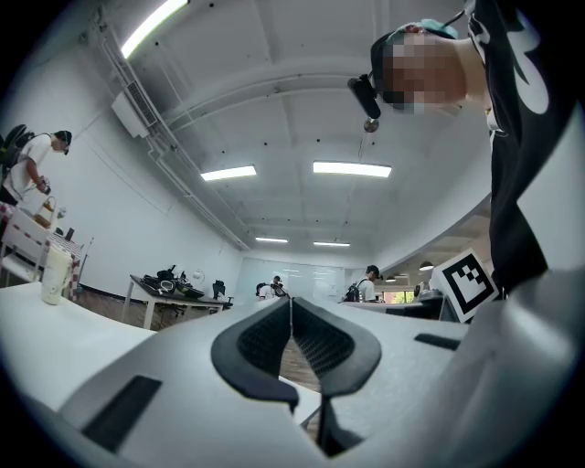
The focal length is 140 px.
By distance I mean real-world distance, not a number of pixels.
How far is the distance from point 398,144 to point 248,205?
14.257ft

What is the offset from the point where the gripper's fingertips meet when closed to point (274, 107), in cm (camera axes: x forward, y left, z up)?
(163.3, 27.4, 202.9)

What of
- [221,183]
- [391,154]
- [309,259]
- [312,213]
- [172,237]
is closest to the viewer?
[391,154]

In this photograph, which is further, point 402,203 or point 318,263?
point 318,263

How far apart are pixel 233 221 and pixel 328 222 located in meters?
3.543

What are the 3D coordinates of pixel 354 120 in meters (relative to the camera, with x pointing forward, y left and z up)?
(1.747, -1.016, 1.795)

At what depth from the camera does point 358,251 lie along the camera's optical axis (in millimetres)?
5113

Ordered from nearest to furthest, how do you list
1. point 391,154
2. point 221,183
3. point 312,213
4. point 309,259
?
point 391,154 < point 221,183 < point 312,213 < point 309,259

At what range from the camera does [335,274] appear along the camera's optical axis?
16.103 ft

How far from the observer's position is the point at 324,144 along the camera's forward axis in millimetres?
2269

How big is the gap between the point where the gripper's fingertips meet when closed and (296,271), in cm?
530.9

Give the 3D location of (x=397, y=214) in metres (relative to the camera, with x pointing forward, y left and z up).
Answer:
(3.276, -2.962, 0.467)

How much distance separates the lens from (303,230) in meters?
5.431

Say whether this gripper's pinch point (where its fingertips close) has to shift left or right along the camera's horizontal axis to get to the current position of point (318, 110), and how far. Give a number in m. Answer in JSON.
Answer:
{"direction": "right", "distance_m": 0.417}

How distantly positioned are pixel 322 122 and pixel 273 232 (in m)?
4.488

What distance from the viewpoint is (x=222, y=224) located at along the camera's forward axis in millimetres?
3834

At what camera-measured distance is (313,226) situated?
194.63 inches

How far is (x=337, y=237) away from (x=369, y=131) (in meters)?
4.368

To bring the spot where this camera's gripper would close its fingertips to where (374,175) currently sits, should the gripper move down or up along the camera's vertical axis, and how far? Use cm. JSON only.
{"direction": "up", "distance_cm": 87.1}

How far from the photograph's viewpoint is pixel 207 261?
3913 mm

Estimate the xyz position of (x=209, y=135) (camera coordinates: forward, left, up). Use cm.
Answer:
(222.3, 166.2, 194.7)

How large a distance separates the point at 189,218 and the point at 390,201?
18.115 feet

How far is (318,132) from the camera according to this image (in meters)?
2.065

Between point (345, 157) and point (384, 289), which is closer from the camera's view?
point (345, 157)

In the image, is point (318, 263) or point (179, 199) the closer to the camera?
point (179, 199)

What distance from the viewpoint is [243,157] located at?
2.744 m

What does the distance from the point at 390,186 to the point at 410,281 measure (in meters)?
5.710
